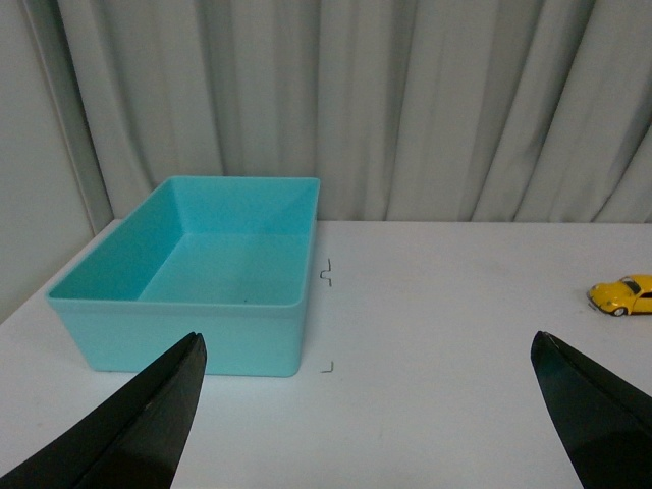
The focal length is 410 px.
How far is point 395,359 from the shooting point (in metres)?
0.438

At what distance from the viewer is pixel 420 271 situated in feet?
1.907

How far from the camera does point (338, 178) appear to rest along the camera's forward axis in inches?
24.70

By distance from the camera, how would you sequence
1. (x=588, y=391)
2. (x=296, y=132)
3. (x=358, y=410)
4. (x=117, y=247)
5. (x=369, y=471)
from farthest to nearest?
(x=296, y=132) → (x=117, y=247) → (x=358, y=410) → (x=369, y=471) → (x=588, y=391)

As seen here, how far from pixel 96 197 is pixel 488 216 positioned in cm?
62.6

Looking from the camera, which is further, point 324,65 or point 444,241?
point 444,241

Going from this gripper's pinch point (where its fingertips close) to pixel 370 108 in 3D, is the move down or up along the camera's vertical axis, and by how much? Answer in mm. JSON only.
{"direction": "up", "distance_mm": 219}

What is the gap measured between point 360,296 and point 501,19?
1.305ft

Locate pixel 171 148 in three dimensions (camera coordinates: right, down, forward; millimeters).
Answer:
(-230, -152, 604)

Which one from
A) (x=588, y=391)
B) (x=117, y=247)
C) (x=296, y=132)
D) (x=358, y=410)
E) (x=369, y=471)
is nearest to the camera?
(x=588, y=391)

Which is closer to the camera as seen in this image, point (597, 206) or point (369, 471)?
point (369, 471)

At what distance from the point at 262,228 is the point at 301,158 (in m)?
0.123

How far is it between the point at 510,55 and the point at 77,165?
0.624 metres

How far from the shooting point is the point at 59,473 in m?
0.059

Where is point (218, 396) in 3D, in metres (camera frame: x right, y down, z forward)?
(-0.104, 0.142, 0.393)

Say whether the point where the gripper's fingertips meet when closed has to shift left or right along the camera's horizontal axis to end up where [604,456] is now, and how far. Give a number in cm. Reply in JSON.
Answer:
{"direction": "right", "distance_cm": 4.5}

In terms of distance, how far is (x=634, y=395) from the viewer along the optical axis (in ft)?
0.250

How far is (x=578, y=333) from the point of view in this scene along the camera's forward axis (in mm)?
479

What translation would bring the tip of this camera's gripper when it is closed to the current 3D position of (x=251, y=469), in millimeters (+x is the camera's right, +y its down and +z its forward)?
(-70, 158, 230)

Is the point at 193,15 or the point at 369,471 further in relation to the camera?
the point at 193,15

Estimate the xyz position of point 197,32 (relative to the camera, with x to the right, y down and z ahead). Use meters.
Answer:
(-0.162, -0.275, 0.508)

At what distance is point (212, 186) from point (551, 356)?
56.3cm

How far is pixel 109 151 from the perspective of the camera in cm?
59.5

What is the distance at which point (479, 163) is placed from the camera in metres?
0.623

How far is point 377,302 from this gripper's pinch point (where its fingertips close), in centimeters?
42.6

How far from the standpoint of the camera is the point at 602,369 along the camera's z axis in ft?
0.275

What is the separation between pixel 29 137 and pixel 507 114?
2.111ft
